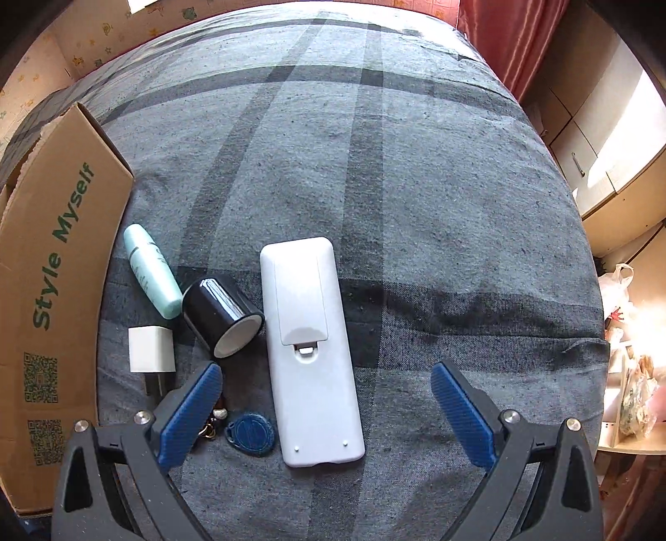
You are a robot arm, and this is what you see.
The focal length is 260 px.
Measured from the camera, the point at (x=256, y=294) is 6.1 in away.
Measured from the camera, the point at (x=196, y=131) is 8.0 in away.
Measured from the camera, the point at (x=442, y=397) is 3.8 in away.
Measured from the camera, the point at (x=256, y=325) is 5.5 in away.
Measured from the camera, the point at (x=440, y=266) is 6.2 in away.
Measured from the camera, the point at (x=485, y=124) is 8.1 in away.
